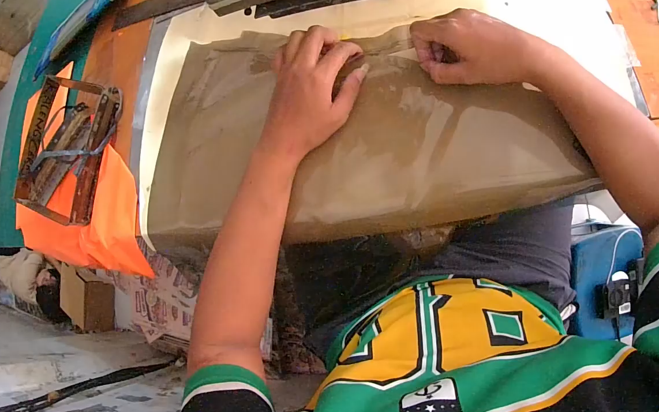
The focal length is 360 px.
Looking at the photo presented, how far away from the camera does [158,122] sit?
48.1 centimetres

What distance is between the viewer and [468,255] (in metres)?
0.47

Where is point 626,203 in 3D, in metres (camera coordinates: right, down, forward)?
(0.309, 0.006, 0.276)

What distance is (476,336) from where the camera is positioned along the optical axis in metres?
0.33

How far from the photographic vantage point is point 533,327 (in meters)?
0.34

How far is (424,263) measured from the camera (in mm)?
480

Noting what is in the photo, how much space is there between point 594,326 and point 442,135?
55.2cm

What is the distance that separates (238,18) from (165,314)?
99.4 centimetres

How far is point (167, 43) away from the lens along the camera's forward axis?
0.51 meters

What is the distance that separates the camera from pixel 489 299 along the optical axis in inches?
14.76

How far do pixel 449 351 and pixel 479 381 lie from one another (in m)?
0.07

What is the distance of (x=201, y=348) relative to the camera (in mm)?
350

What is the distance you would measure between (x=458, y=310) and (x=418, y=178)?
0.507 ft

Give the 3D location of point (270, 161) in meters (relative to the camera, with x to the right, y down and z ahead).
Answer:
(-0.063, -0.046, 0.368)

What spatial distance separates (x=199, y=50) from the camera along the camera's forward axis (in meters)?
0.48

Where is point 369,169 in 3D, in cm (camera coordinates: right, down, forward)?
(4.4, -4.1, 39.1)

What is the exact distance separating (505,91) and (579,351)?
0.29m
